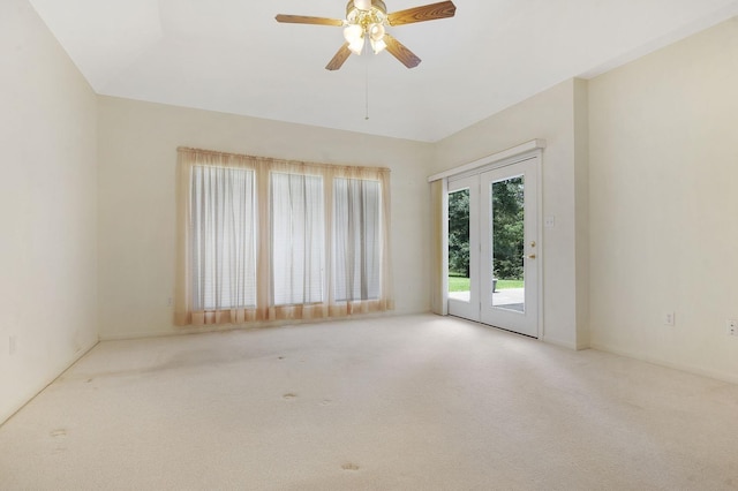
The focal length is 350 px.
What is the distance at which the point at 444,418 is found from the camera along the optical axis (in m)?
2.12

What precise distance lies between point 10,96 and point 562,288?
187 inches

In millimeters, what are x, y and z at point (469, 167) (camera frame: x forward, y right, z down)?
(4766, 1368, -1056)

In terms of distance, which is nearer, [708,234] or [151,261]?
[708,234]

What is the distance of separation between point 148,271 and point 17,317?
1.77 m

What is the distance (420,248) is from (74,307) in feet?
14.1

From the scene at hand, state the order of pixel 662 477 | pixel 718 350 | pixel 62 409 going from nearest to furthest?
pixel 662 477 → pixel 62 409 → pixel 718 350

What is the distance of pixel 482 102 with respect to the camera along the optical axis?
4.39 m

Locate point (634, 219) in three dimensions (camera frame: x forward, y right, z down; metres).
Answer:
(3.28, 2.48, -0.24)

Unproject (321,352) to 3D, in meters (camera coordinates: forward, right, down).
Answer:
(3.52, -0.48, 1.07)

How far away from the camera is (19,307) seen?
2.35 metres

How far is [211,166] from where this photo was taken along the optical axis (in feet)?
14.2

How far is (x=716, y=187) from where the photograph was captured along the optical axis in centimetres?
279

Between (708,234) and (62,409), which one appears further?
(708,234)

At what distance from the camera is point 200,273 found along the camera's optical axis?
4.23m

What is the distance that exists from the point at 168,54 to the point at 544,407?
4.59 m

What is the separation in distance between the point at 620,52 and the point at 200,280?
494 centimetres

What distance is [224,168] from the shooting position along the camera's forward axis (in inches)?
172

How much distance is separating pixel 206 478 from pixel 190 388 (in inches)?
47.3

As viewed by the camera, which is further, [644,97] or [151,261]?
[151,261]

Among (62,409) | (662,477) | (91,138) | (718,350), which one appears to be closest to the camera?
(662,477)

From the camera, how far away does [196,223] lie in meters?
4.23

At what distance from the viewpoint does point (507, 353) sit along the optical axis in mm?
3438
